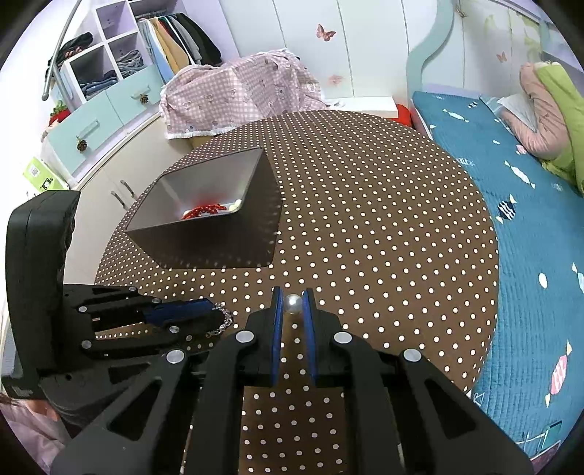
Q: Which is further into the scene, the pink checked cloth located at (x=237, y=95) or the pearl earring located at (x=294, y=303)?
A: the pink checked cloth
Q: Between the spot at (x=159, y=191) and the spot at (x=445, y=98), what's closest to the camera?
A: the spot at (x=159, y=191)
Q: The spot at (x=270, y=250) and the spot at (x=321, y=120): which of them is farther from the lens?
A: the spot at (x=321, y=120)
